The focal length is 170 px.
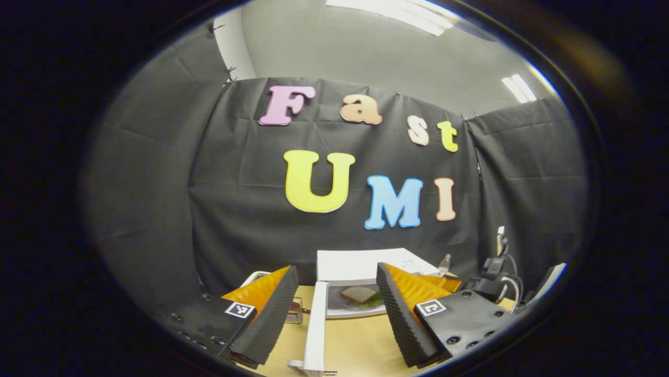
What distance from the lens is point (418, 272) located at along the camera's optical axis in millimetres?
468

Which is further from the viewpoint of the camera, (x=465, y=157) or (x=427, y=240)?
(x=465, y=157)

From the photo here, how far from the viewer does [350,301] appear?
0.571 m

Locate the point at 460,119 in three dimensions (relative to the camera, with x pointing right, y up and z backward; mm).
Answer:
(1176, 767, -1095)

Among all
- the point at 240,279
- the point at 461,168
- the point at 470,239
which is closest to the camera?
the point at 240,279

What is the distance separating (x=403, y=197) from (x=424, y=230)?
275mm

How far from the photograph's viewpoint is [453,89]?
155.4cm

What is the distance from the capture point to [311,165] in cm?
81.3

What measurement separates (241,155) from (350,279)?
0.779 metres

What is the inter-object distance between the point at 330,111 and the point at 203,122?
75.9 centimetres

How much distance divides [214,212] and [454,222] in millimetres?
1446

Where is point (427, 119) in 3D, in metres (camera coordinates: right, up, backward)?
(0.703, 0.622, -1.020)

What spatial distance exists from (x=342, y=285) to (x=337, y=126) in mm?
864

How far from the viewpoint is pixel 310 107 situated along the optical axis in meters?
0.861

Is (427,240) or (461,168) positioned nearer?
(427,240)

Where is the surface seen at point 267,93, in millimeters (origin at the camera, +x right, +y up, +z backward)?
(-424, 701, -818)

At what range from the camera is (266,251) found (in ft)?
2.284

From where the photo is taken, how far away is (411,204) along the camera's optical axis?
0.900 metres

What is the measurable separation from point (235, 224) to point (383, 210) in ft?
2.495

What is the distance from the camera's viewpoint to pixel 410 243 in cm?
86.7

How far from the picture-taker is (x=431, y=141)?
99.7 centimetres

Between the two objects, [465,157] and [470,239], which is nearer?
[470,239]

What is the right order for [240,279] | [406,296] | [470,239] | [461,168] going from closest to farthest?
1. [406,296]
2. [240,279]
3. [470,239]
4. [461,168]
